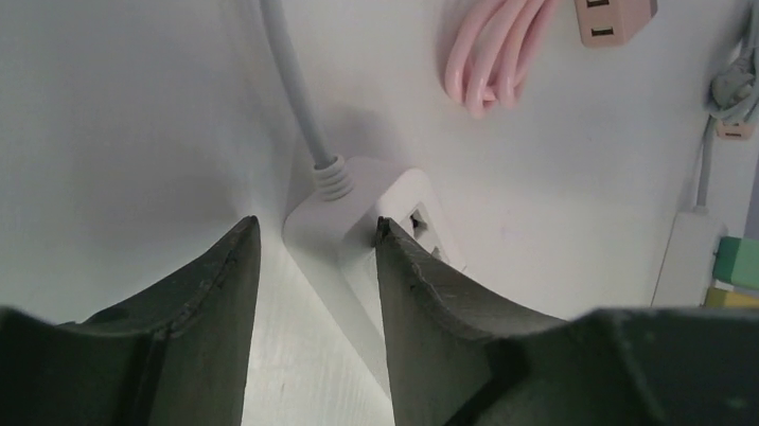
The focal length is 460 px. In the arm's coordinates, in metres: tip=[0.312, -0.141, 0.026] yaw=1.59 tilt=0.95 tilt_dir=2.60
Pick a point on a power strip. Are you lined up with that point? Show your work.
Power strip: at (331, 227)
Where the gripper would land, going straight down: (317, 227)
Error right in the picture ≈ 0.001 m
Error up in the picture ≈ 0.001 m
Picture right, in the arm's axes = (cos(yaw), sin(yaw)) = (cos(1.59), sin(1.59)) = (-0.019, 1.000)
Picture up, in the arm's axes = (-sin(yaw), cos(yaw)) = (-1.000, -0.019)
Move = error right × picture right + error up × picture up = 0.001 × (-0.019, 1.000) + 0.001 × (-1.000, -0.019) = (-0.001, 0.001) m
Goal = tip + move = (0.312, -0.141) + (-0.001, 0.001) = (0.311, -0.140) m
Length of the move = √((-0.001)² + 0.001²) = 0.001 m
Lined up (within 0.02 m)? 0.001 < 0.02, so yes
